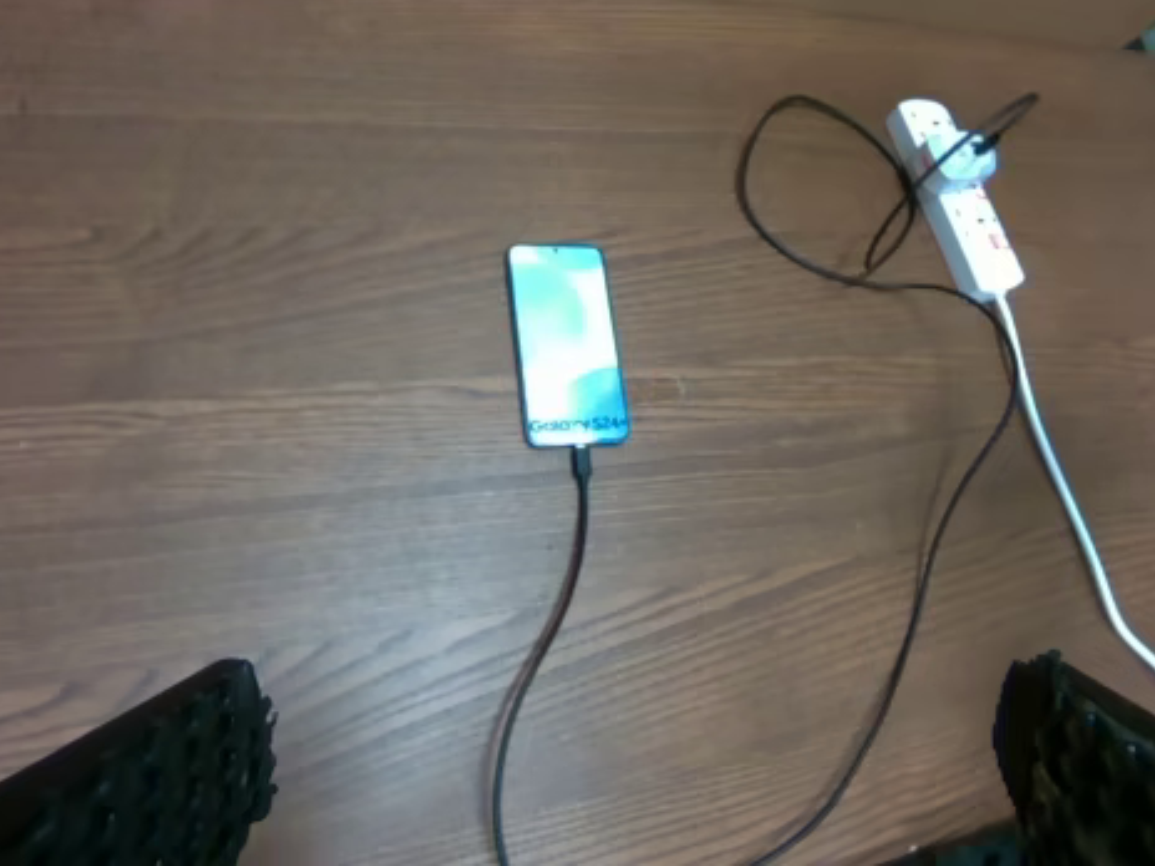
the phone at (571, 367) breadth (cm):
7.4
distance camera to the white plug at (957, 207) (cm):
74.0
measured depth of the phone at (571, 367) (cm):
58.4
